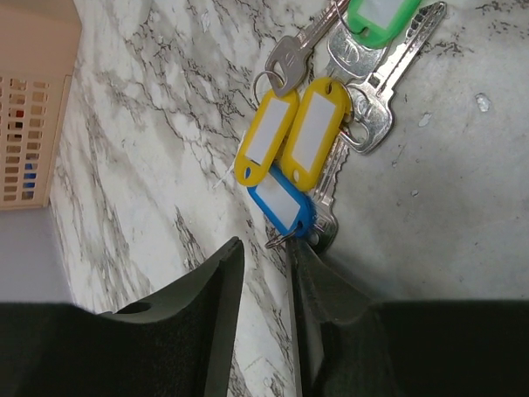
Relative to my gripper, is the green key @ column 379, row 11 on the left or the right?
right
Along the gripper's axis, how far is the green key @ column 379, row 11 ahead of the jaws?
about 0.041 meters
